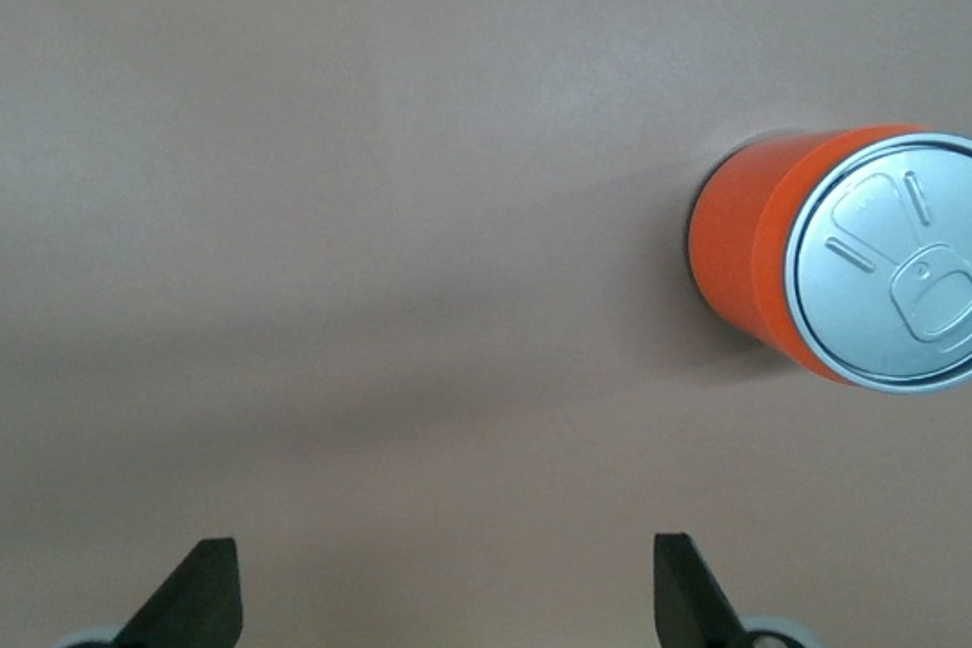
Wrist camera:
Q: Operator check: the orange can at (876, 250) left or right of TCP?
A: right
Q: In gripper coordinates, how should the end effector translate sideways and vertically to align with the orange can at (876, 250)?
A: 25.3 cm to the right and 5.1 cm up
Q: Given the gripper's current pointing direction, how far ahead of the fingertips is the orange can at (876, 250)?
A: 28.1 cm
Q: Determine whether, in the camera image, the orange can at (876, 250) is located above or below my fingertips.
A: above
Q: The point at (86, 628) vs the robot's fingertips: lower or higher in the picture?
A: lower
